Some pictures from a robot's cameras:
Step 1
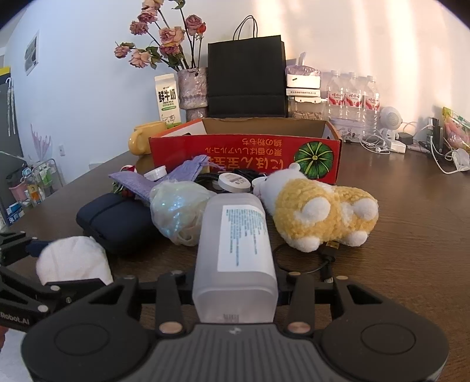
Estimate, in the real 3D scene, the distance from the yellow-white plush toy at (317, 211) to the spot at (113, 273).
192mm.
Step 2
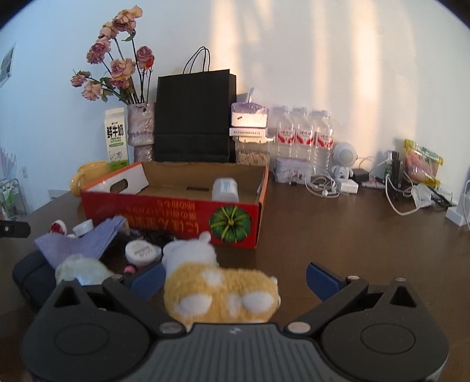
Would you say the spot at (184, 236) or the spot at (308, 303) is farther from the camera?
The spot at (184, 236).
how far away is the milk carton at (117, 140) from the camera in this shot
637mm.
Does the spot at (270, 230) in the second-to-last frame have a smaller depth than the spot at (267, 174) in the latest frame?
Yes.
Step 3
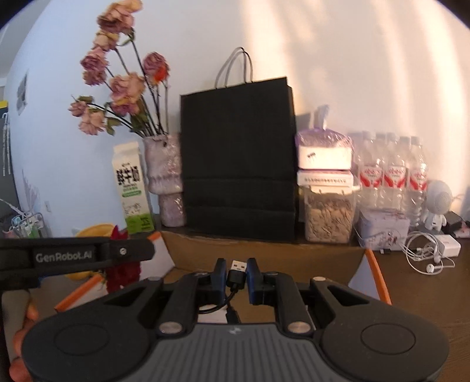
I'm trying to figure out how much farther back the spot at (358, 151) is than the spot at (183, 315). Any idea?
361mm.
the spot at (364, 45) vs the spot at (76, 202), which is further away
The spot at (76, 202).
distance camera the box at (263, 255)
305mm.
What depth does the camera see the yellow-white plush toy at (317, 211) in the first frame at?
165mm.
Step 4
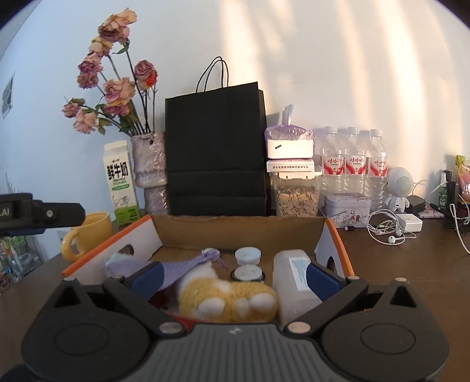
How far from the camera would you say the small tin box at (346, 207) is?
439mm.
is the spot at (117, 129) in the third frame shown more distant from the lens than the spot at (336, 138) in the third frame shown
Yes.
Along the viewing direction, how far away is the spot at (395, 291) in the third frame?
251mm.
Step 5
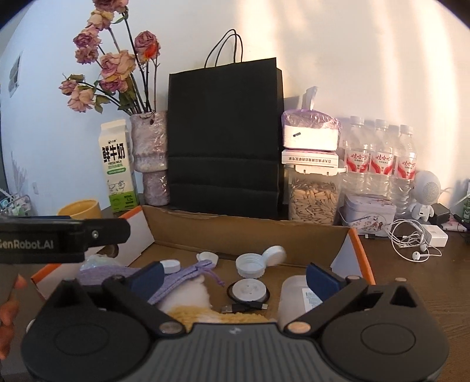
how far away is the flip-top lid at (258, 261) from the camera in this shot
292mm.
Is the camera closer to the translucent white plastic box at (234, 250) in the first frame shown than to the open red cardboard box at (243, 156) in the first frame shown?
Yes.
